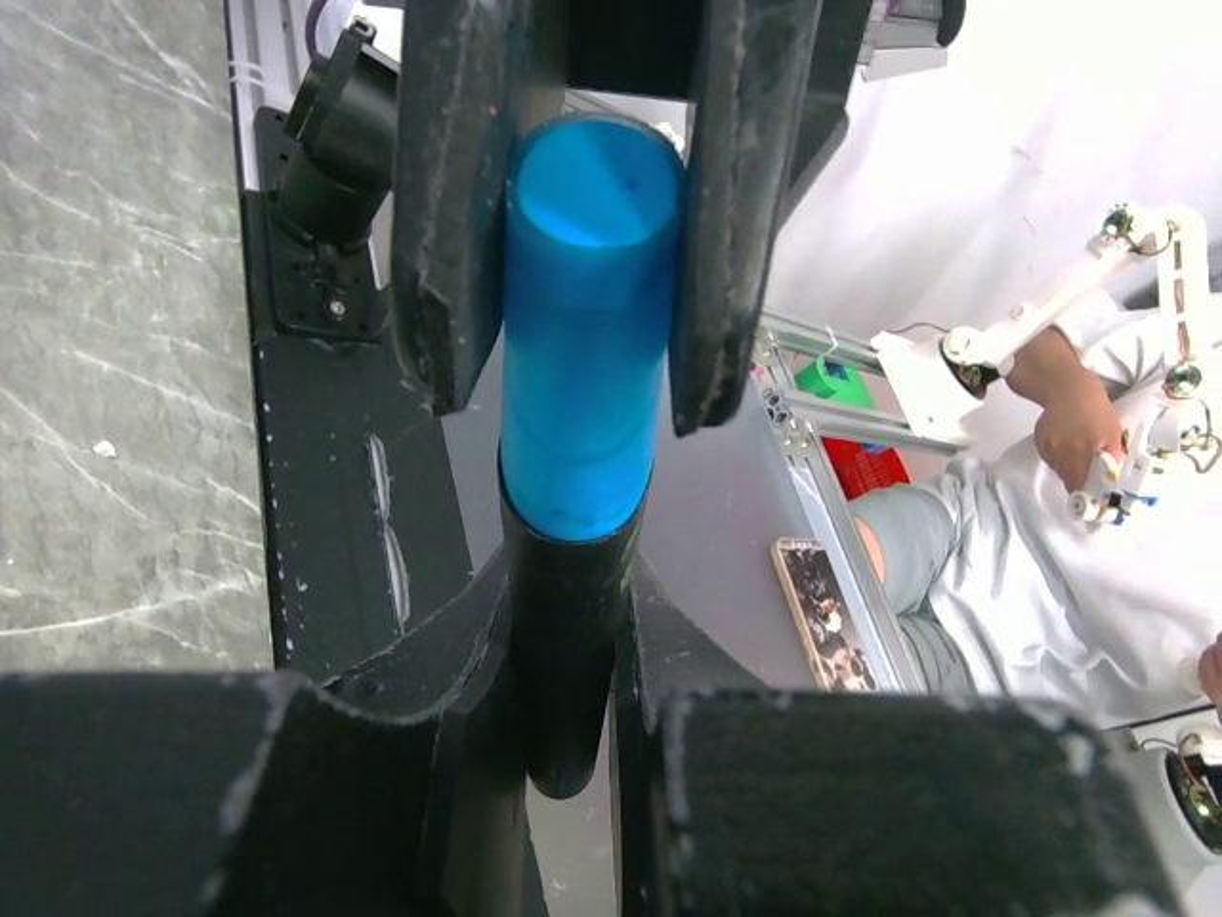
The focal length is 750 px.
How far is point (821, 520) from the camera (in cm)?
75.2
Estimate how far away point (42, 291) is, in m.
0.391
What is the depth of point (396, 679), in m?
0.078
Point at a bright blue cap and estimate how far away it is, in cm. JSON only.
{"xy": [596, 186], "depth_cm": 6.4}
